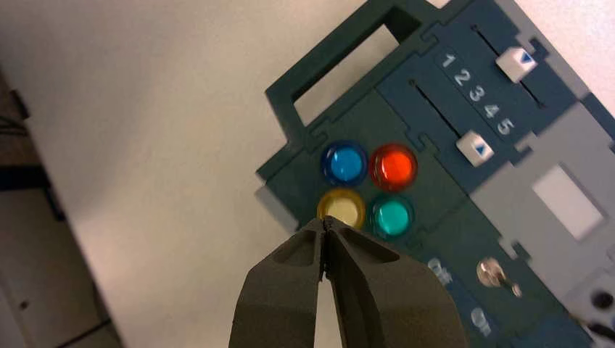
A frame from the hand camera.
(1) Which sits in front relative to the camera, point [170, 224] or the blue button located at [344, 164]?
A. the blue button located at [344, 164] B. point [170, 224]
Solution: A. the blue button located at [344, 164]
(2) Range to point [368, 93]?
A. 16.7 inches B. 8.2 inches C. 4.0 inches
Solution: B. 8.2 inches
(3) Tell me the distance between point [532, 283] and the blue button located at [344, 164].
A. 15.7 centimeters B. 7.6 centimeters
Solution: A. 15.7 centimeters
